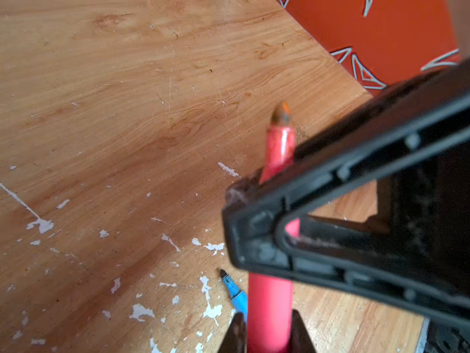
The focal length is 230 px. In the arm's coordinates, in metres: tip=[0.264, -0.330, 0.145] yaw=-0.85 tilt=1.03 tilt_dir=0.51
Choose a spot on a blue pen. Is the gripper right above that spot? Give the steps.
Blue pen: pixel (238, 294)
Going straight down, the gripper lands at: (260, 324)
Error right in the picture ≈ 0.020 m (as if seen from straight overhead; perspective puts the point's pixel left of the landing spot)
Error up in the picture ≈ 0.027 m
Picture right, in the arm's axes = (cos(yaw), sin(yaw)) = (cos(-0.85), sin(-0.85)) = (0.660, -0.751)
Picture up, in the arm's axes = (-sin(yaw), cos(yaw)) = (0.751, 0.660)
Move = error right × picture right + error up × picture up = 0.020 × (0.660, -0.751) + 0.027 × (0.751, 0.660) = (0.033, 0.003) m
New position = tip + move = (0.264, -0.330) + (0.033, 0.003) = (0.297, -0.327) m
Length of the move = √(0.033² + 0.003²) = 0.033 m
Lined up (within 0.02 m)? 0.033 ≥ 0.02, so no
